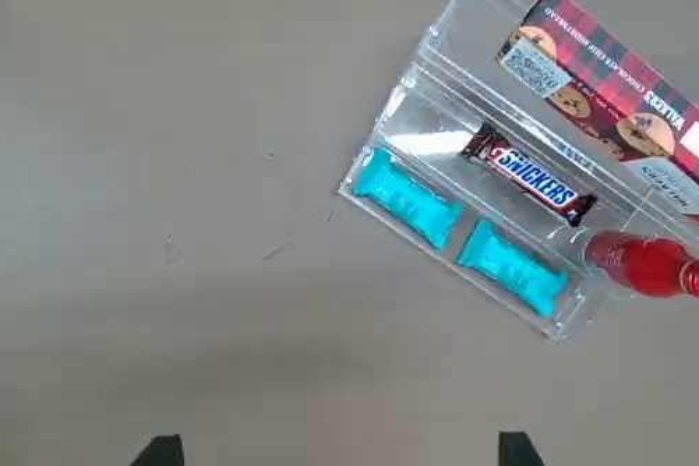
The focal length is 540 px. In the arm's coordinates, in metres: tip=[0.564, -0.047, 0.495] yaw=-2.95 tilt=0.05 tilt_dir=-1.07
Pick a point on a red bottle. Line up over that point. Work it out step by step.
Red bottle: pixel (657, 268)
Spot straight below the gripper: (376, 263)
Error right in the picture ≈ 0.231 m
Error up in the picture ≈ 0.014 m
Picture right, in the arm's axes = (cos(yaw), sin(yaw)) = (cos(-2.95), sin(-2.95)) = (-0.982, -0.190)
Picture up, in the arm's axes = (-sin(yaw), cos(yaw)) = (0.190, -0.982)
Move = error right × picture right + error up × picture up = 0.231 × (-0.982, -0.190) + 0.014 × (0.190, -0.982) = (-0.224, -0.058) m
New position = tip + move = (0.564, -0.047) + (-0.224, -0.058) = (0.340, -0.105) m
Distance to move = √((-0.224)² + (-0.058)²) = 0.231 m
Lined up before moving (within 0.02 m)? 0.231 ≥ 0.02, so no
